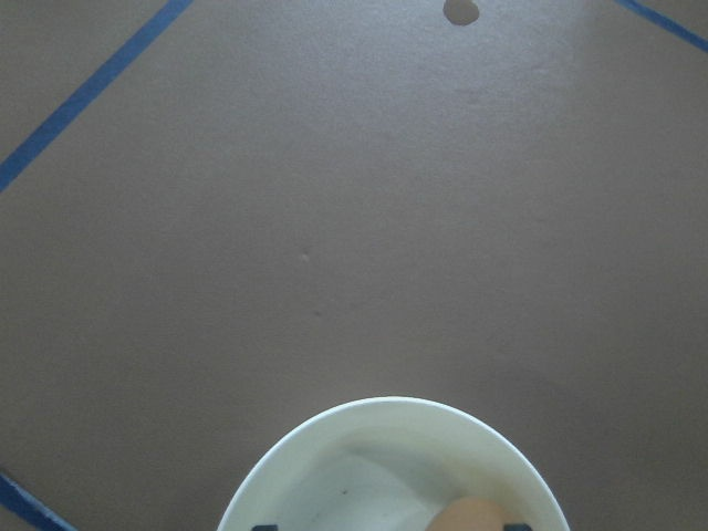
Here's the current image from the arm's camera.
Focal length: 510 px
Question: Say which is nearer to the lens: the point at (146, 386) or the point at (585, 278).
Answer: point at (146, 386)

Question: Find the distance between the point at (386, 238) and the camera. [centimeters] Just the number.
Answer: 25.0

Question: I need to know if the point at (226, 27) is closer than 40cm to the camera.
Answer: Yes.

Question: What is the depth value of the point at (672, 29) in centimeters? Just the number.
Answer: 32.6

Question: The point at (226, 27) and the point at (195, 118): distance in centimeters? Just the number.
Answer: 6.1

